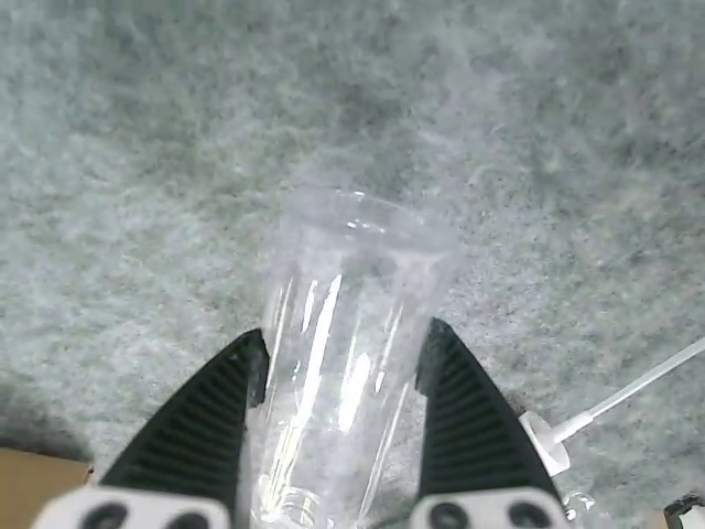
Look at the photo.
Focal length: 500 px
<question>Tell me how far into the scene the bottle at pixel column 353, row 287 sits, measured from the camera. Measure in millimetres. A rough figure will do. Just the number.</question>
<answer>140</answer>
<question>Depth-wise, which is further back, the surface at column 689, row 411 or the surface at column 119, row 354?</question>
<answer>surface at column 689, row 411</answer>
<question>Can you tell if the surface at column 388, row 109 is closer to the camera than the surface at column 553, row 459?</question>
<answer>yes</answer>
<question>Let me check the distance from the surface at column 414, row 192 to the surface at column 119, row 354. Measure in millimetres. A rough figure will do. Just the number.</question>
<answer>106</answer>
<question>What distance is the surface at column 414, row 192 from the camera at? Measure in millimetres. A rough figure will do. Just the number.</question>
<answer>144</answer>
